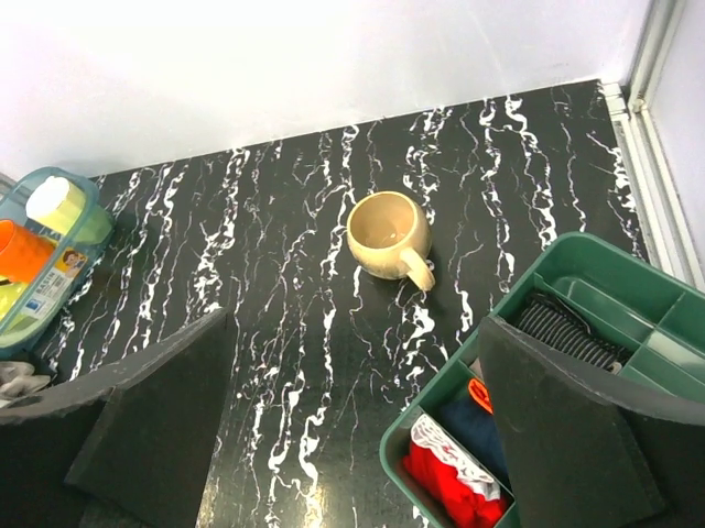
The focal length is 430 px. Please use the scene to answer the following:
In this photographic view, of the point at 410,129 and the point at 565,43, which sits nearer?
the point at 565,43

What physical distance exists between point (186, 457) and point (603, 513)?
0.301 feet

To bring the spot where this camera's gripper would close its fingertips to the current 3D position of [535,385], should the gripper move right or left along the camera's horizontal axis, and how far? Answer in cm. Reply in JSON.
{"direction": "right", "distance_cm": 4.3}

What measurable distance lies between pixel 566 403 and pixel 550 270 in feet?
1.35

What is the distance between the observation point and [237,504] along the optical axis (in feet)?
1.66

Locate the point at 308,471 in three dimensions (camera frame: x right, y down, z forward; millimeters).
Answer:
(-55, 235, 496)

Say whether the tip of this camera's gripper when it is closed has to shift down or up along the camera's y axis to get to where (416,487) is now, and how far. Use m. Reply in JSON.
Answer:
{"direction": "down", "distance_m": 0.184}

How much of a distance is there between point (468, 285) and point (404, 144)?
0.859 ft

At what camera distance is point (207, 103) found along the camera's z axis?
0.70 meters

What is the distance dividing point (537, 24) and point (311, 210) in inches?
15.65

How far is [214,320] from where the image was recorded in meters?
0.13

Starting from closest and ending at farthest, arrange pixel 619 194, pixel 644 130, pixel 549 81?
pixel 619 194 → pixel 644 130 → pixel 549 81

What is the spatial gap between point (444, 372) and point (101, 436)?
37.5cm

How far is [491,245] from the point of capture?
1.807 ft

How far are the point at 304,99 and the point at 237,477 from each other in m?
0.55

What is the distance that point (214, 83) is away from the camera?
0.66m

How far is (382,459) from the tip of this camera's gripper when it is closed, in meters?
0.29

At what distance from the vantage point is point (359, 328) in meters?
0.56

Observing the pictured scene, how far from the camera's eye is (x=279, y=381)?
0.56m

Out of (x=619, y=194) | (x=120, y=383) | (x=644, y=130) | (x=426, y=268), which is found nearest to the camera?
(x=120, y=383)

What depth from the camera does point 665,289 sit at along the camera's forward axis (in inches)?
15.53

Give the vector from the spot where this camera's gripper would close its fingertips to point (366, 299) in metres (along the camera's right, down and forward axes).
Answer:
(0.014, 0.022, 0.422)

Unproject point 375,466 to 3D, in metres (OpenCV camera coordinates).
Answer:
(0.020, 0.220, 0.476)

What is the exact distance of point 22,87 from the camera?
2.240ft

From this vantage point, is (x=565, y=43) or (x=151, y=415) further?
(x=565, y=43)

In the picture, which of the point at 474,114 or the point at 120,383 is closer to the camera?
the point at 120,383

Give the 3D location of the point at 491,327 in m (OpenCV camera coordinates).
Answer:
(0.041, 0.018, 0.132)
